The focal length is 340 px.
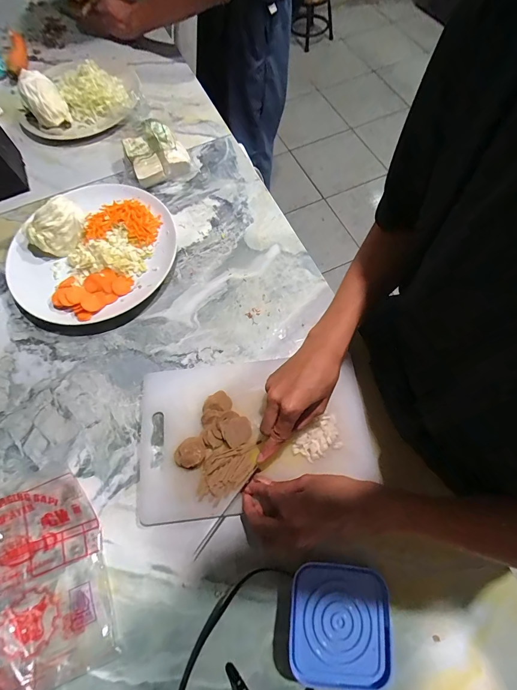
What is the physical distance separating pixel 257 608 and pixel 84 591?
0.197 meters

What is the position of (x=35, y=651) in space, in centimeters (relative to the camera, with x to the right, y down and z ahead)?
(-23.6, 32.5, 35.7)

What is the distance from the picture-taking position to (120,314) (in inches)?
19.79

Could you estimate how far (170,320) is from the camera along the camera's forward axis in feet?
1.701

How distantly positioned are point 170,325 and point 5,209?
1.295 feet

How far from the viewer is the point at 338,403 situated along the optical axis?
0.444m

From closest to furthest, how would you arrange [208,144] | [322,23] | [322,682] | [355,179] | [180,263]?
1. [322,682]
2. [180,263]
3. [208,144]
4. [355,179]
5. [322,23]

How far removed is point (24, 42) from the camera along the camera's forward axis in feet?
2.500

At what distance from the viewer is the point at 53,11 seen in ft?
2.654

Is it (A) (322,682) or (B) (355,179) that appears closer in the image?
(A) (322,682)

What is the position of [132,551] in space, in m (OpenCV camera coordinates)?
(-0.149, 0.245, 0.400)

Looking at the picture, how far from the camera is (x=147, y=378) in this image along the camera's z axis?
480 mm

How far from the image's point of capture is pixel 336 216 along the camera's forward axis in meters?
1.647

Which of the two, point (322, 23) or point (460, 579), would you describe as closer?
point (460, 579)

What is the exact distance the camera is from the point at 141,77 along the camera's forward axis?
704 millimetres

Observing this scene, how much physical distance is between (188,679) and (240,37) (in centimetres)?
115.5

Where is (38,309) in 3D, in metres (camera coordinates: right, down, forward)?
(-0.323, -0.052, 0.495)

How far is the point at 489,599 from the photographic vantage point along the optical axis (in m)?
0.370

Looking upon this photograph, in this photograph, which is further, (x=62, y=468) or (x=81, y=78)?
(x=81, y=78)

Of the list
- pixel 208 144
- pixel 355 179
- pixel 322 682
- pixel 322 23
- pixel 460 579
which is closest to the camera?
pixel 322 682

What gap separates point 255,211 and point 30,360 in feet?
1.408

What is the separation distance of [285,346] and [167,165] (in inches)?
15.36

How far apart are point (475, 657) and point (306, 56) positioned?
257.2 cm
